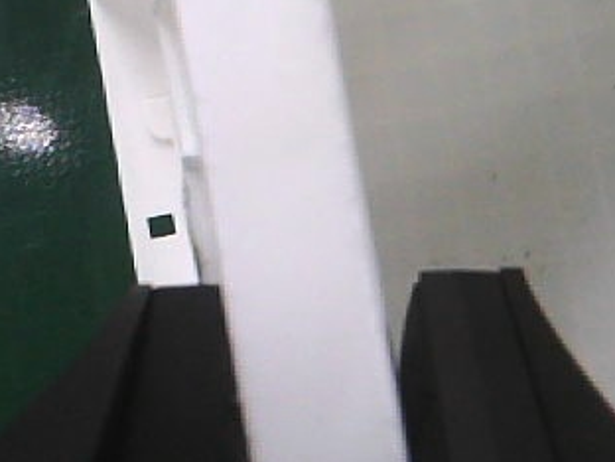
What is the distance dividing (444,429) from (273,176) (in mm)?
28

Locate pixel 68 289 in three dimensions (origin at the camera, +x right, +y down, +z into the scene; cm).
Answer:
(-9.4, 2.2, 38.8)

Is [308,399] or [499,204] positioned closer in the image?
[308,399]

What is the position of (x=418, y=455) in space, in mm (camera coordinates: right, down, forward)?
(10, 20, 90)

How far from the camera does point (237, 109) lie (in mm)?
95

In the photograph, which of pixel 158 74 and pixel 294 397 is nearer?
pixel 294 397

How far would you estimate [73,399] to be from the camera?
0.287 ft

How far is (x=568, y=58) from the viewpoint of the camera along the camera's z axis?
338 mm

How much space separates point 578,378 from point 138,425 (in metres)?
0.039

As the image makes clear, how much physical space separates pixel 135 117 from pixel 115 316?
194 millimetres

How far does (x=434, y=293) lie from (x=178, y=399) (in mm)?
27

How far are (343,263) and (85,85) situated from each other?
0.336m

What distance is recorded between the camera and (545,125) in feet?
1.107

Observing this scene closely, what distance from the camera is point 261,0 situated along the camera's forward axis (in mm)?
95

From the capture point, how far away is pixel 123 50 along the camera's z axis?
295mm

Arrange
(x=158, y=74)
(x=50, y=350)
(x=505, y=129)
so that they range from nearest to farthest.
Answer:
(x=158, y=74), (x=505, y=129), (x=50, y=350)

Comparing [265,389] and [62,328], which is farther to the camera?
[62,328]

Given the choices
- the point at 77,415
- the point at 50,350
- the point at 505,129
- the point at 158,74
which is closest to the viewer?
the point at 77,415

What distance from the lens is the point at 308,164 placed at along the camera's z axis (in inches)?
3.75

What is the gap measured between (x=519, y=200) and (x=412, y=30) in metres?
0.069

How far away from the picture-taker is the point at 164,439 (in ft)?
0.285

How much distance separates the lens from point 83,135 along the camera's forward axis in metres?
0.405

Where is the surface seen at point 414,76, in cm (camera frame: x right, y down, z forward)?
(3.7, -5.3, 33.0)
